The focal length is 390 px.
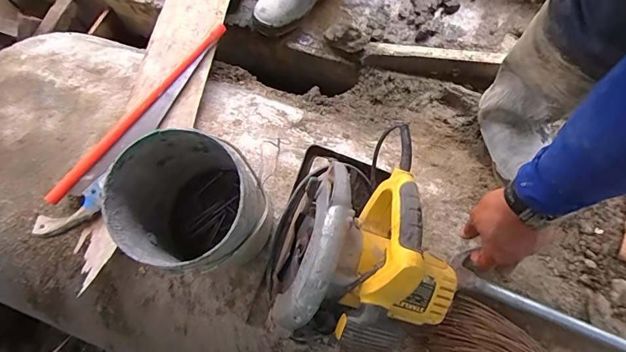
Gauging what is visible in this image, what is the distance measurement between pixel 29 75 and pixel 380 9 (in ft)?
2.596

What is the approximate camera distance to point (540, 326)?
591mm

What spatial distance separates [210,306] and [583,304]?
58.8cm

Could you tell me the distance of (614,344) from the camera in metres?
0.572

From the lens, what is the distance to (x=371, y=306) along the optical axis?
1.515 feet

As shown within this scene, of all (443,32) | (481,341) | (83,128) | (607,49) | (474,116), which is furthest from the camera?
(443,32)

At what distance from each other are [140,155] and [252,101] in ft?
1.200

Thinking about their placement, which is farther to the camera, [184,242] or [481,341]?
[184,242]

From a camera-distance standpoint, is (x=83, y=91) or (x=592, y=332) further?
(x=83, y=91)

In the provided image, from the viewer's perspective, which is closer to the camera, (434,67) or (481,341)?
(481,341)

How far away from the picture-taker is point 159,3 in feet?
3.406

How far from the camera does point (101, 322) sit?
0.714 metres

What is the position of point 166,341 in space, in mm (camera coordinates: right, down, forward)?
(-258, 292, 686)

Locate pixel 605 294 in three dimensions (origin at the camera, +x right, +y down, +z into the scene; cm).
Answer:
(44.9, 18.2, 59.7)

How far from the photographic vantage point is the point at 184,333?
674 mm

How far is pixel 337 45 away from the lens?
0.912 m

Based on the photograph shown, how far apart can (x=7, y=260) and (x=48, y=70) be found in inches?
14.82

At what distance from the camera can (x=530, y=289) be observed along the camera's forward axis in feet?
1.997

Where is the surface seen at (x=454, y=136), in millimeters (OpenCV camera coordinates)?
(297, -82, 817)

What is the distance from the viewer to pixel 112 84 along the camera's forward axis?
0.797 meters

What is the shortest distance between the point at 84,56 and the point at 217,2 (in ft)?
1.027

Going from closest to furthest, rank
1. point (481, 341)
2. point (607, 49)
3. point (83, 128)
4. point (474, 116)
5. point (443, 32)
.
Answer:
point (607, 49), point (481, 341), point (83, 128), point (474, 116), point (443, 32)

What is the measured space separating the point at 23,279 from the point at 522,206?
0.836 m
